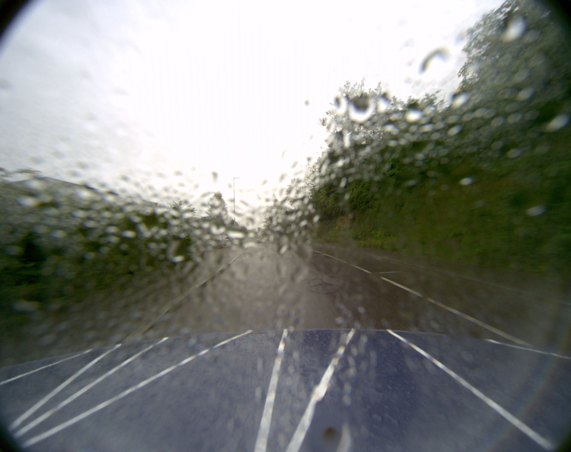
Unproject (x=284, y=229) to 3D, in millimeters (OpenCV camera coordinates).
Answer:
(-600, 352, 53289)

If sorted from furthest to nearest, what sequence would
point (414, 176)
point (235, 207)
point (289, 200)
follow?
point (289, 200), point (235, 207), point (414, 176)

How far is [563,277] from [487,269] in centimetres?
185

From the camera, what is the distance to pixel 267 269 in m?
8.57

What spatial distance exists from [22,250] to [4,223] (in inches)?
26.2

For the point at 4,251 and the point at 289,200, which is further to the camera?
the point at 289,200

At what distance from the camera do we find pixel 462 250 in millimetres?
7321

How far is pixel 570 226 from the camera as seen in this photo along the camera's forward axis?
467 cm

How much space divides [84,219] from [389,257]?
439 inches

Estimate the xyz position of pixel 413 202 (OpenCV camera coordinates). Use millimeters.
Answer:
(6876, -1406, 10872)

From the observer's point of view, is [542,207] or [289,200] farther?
[289,200]

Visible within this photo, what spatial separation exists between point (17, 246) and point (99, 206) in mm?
1845

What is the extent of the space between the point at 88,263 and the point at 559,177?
1118 cm

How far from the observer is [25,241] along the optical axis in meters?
3.15

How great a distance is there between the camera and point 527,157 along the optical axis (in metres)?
5.83

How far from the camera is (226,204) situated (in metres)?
26.2

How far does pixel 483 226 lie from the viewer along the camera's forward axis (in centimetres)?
704

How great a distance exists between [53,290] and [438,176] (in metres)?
14.8

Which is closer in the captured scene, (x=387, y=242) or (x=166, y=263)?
(x=166, y=263)

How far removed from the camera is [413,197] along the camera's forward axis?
36.2 feet

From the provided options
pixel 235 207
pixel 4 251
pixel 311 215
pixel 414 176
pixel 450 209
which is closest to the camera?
pixel 4 251

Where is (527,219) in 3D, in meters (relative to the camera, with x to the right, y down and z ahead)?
(6.96, -0.26, 5.78)

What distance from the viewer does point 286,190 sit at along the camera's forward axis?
49.6m
